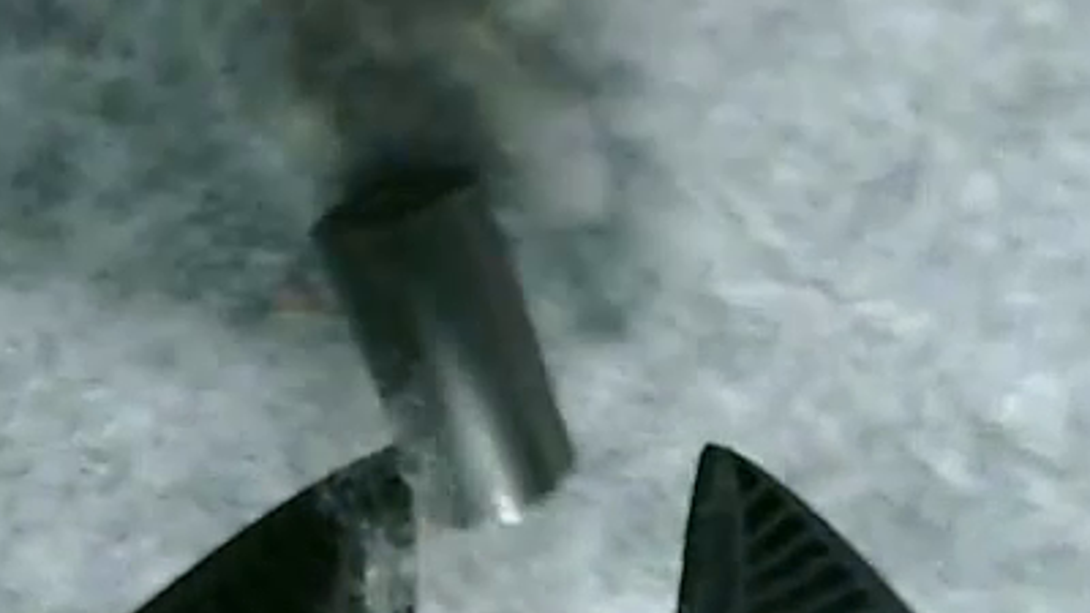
<question>From this photo, how wide is the sleeve at (450, 341)? Report lengths in inches. Just the number.</question>
<answer>0.7</answer>
<question>Tell me the actual length of the sleeve at (450, 341). Report lengths in inches. Just the number.</question>
<answer>1.5</answer>
<question>For this image, determine the depth of the sleeve at (450, 341). Report lengths in inches. Just the number.</question>
<answer>4.8</answer>
